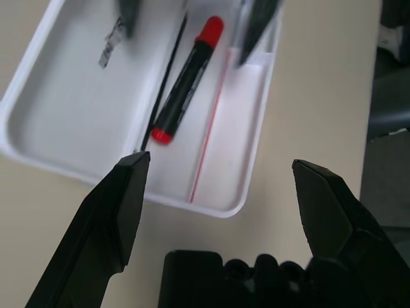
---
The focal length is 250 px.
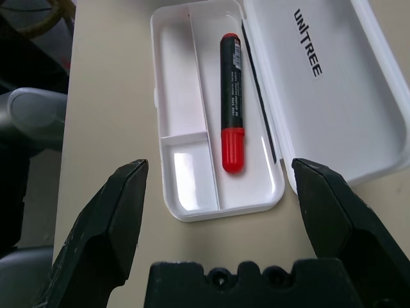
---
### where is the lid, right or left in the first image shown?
left

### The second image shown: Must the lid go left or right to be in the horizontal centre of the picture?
left

